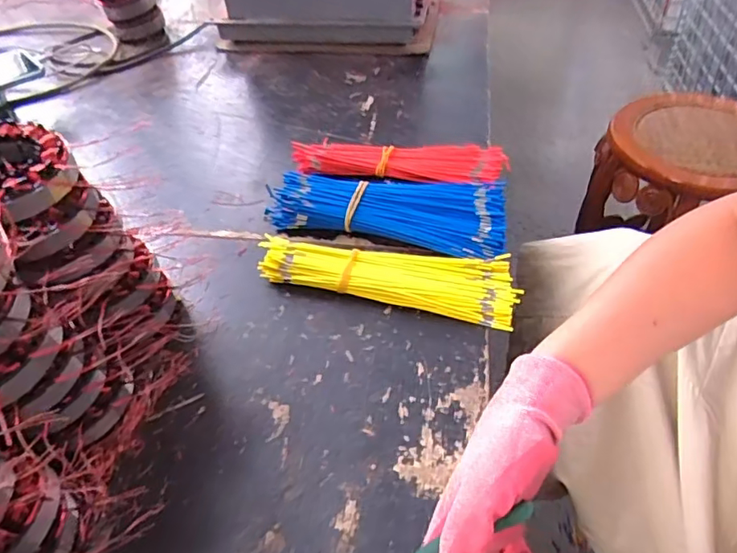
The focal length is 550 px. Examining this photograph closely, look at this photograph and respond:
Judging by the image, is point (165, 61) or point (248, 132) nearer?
point (248, 132)

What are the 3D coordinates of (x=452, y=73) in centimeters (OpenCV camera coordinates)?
(12.3, -29.4, 79.8)

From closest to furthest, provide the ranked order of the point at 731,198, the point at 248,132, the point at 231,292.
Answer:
the point at 731,198, the point at 231,292, the point at 248,132

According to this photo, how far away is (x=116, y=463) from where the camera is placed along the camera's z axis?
1.425 ft

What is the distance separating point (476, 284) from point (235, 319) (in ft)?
0.738

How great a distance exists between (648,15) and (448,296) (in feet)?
6.275

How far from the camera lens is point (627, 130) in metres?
0.982

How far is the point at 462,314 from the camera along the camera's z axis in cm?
49.2

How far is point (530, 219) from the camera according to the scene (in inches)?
55.33

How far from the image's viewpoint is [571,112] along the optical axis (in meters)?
1.800

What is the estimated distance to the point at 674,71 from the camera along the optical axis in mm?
1526

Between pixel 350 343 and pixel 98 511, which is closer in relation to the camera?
pixel 98 511

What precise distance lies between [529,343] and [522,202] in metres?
0.909

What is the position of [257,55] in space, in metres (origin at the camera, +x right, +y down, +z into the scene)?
(-0.176, -0.354, 0.894)

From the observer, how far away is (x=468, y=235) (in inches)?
21.31

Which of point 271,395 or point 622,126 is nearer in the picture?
point 271,395

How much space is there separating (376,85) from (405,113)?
0.092m

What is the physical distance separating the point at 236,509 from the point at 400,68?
665 millimetres

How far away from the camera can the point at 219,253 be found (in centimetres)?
57.6

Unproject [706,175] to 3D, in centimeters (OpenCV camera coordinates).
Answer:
(55.8, -16.7, 89.1)

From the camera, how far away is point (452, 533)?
0.900 feet

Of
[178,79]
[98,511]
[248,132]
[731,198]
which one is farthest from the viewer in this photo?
[178,79]

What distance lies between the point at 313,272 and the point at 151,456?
0.203m
